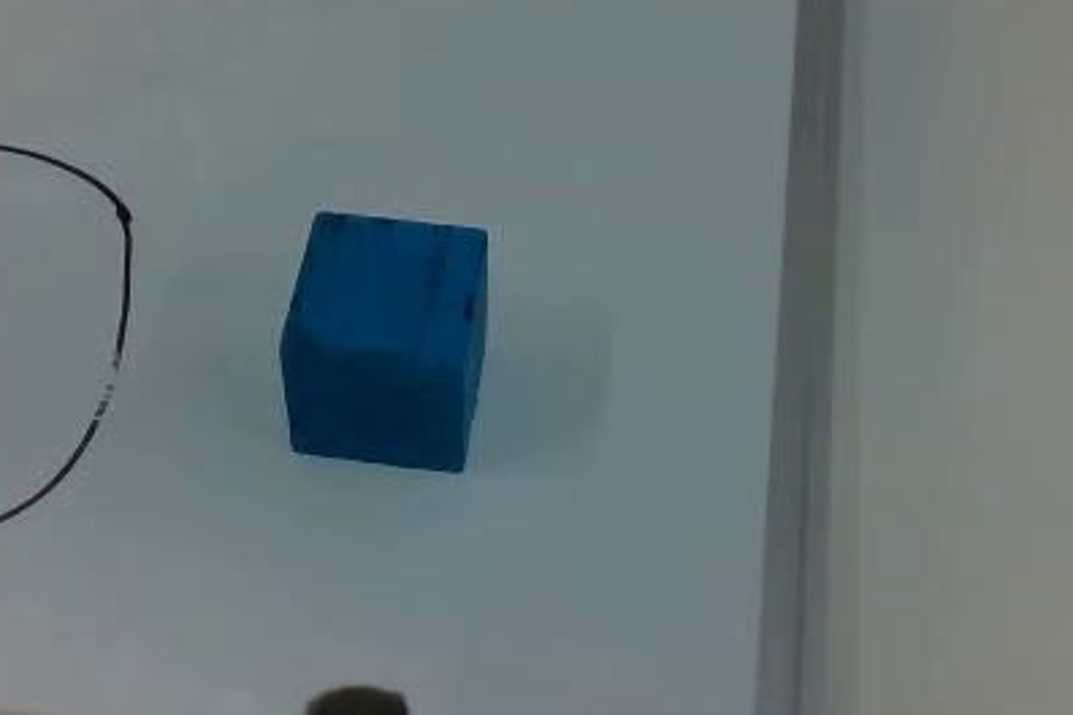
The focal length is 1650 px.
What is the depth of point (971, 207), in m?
0.546
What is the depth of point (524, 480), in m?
0.468
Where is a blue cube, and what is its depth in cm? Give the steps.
Pixel: (386, 318)
Edge pixels: (368, 463), (397, 221)
Apparent span = sqrt((397 - 368)**2 + (463 - 221)**2) = 244 px
Actual span ~ 6.9 cm
Depth = focal length * actual span / apparent span = 1650 * 6.9 / 244 = 46.7 cm
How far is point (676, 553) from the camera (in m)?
0.453
